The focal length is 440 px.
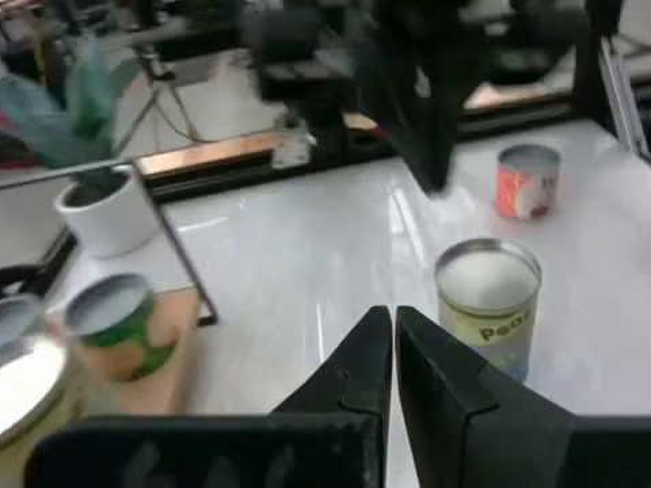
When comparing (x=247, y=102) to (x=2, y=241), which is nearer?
(x=2, y=241)

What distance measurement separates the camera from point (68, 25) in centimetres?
441.6

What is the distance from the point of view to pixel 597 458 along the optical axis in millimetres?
34

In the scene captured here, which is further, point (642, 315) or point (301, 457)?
point (642, 315)

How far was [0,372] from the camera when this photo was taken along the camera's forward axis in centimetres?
23.7

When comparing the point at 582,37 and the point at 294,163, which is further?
the point at 294,163

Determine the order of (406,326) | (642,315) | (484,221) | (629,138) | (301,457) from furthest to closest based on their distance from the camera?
(629,138)
(484,221)
(642,315)
(406,326)
(301,457)

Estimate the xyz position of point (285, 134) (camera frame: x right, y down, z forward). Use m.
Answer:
(-0.061, -0.169, 0.689)

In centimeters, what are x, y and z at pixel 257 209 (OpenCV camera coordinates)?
(-8.8, -4.5, 58.0)

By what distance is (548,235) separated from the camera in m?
0.43

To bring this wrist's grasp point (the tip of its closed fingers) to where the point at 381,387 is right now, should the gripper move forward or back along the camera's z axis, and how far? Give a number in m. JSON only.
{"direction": "back", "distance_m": 0.044}

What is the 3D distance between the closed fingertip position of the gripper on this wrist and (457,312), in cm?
16.9

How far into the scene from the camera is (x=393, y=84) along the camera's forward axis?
22.6 cm

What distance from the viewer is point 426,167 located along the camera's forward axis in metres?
0.23

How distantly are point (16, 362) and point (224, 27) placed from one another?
81.9 centimetres

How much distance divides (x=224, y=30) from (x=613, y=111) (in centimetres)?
72.1

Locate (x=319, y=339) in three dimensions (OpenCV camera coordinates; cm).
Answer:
(-0.5, 8.5, 39.1)

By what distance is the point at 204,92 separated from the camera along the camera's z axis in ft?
12.34

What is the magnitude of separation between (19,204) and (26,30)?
187.1 cm

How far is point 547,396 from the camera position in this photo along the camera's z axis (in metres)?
0.30

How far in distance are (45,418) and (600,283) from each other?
0.41 metres

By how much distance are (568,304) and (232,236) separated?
1.225 feet

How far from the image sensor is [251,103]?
10.910 ft

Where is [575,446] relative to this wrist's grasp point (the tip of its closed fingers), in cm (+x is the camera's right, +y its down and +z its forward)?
(0.3, -0.4, -7.5)

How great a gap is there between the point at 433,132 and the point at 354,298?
0.22m

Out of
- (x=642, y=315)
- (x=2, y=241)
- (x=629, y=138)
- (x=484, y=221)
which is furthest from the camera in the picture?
(x=2, y=241)

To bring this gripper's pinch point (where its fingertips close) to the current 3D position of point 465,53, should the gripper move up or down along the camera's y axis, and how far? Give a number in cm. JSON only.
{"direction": "up", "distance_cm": 12.1}
